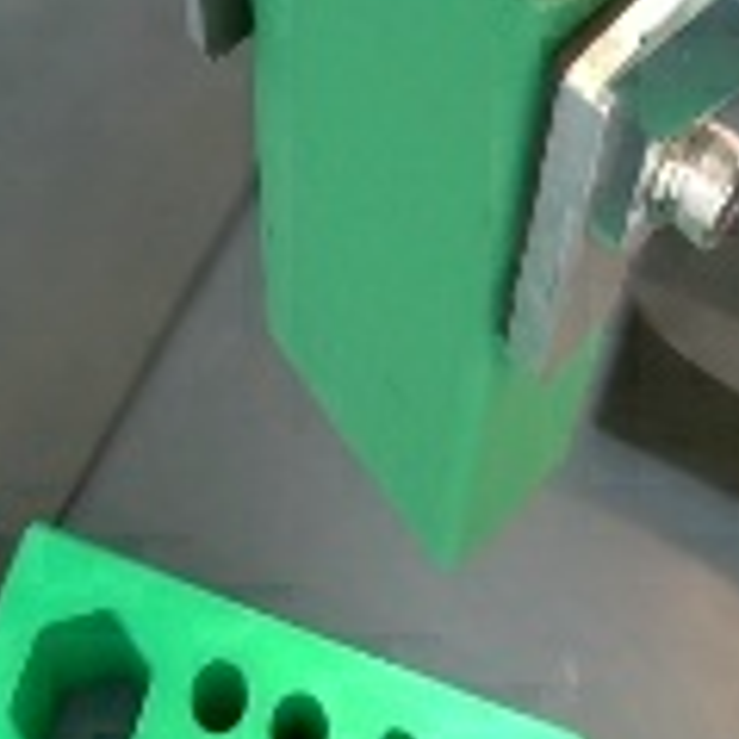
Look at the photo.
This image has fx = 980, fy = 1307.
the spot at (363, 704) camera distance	0.369 metres
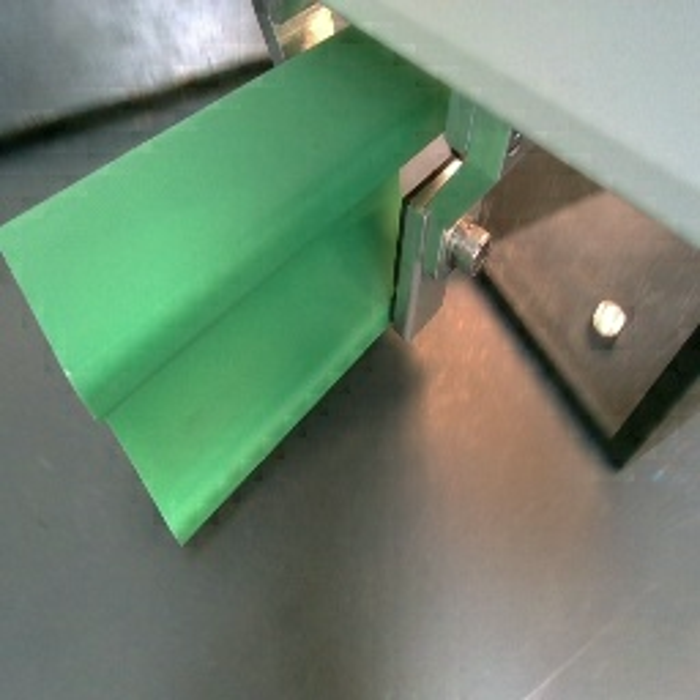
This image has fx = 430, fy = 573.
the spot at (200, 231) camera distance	0.086 metres
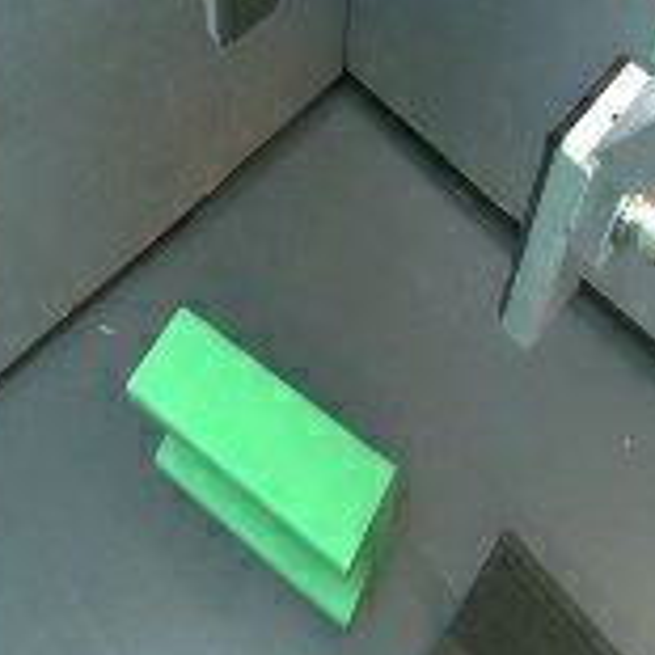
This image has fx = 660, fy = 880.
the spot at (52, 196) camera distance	0.322 metres
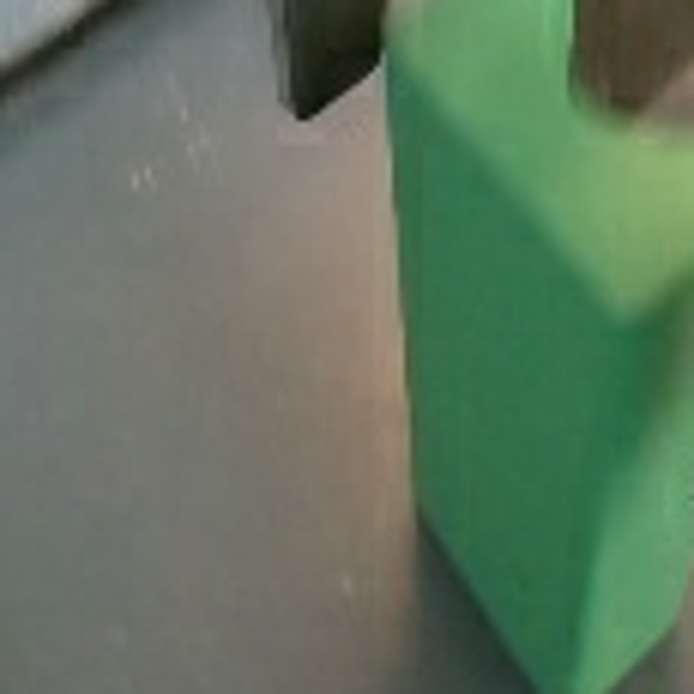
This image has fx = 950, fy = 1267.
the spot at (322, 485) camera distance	0.233 metres
